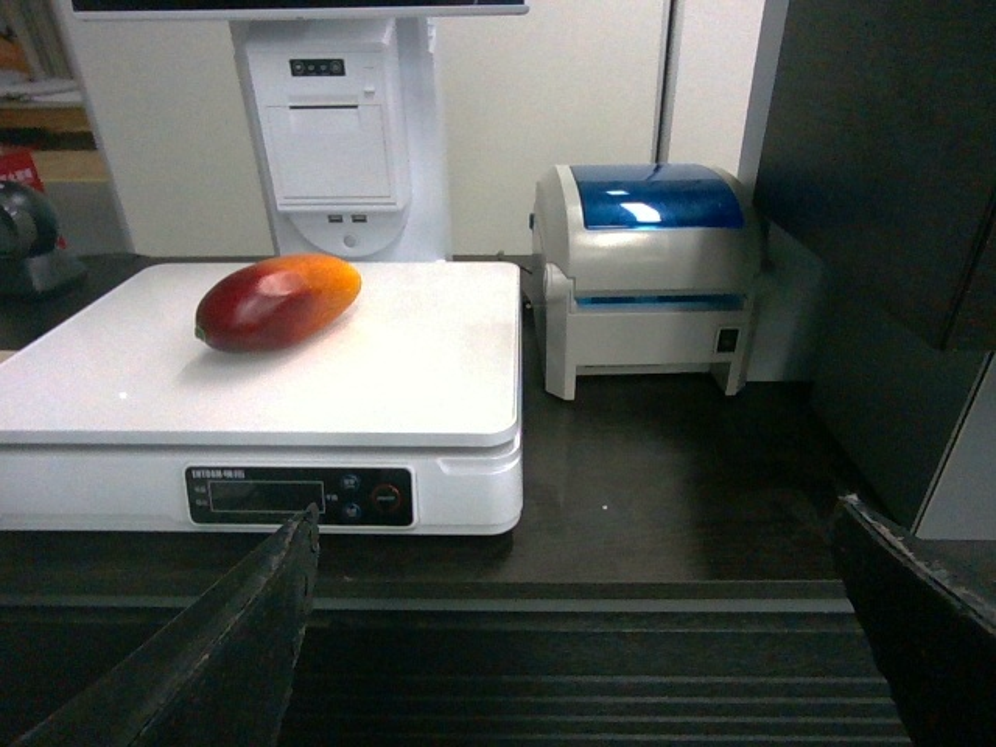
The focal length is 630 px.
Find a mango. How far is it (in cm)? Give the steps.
Pixel: (277, 304)
Edge pixels: (194, 331), (360, 276)
Apparent span = √((360 - 194)² + (331 - 276)²) = 175 px
True span ≈ 12.1 cm
Depth = focal length · true span / apparent span = 630 · 12.1 / 175 = 43.6 cm
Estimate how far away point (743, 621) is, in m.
0.390
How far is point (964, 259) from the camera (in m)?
0.259
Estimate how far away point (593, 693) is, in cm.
42.7
